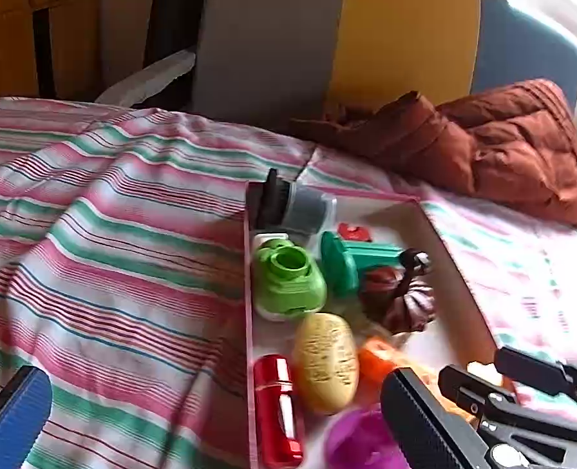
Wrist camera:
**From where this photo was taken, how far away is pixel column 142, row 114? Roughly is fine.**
57 cm

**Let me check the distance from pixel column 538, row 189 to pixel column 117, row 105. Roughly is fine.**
74 cm

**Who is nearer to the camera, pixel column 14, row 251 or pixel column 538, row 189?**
Pixel column 14, row 251

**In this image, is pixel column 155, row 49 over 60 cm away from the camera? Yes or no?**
Yes

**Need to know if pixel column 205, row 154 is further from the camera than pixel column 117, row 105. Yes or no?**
No

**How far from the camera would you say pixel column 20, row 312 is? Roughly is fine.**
24 cm

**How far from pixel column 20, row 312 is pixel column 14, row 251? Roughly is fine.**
9 cm

